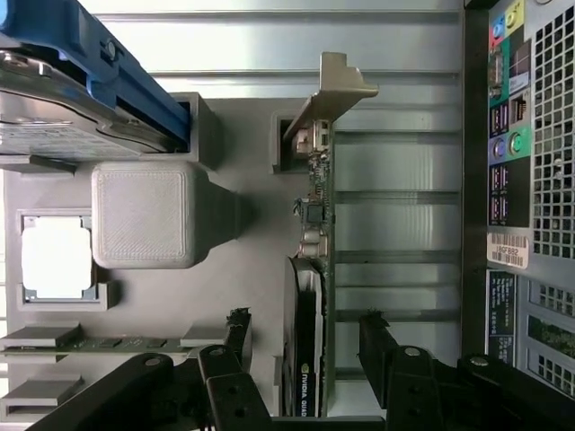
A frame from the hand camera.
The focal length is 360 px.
camera to the surface at (504, 188) distance pls
[cm] No need to be exact.

20

Depth-wise, the surface at (559, 371) or the surface at (378, 308): which comes first?

surface at (559, 371)

At what distance from the camera does the surface at (324, 367) appear in cm? No need to be exact.

16

Which has more distance from the camera: the surface at (482, 348) or the surface at (506, 379)?

surface at (482, 348)

Could you check if the surface at (487, 360) is closer to the camera than 20 cm?

yes

Please determine how far apart the surface at (378, 308) and the surface at (324, 367) are. [cm] No need to be exact.

9

Please compute the straight-line distance between the surface at (559, 371) and the surface at (506, 379). [cm] No need to be exact.

13

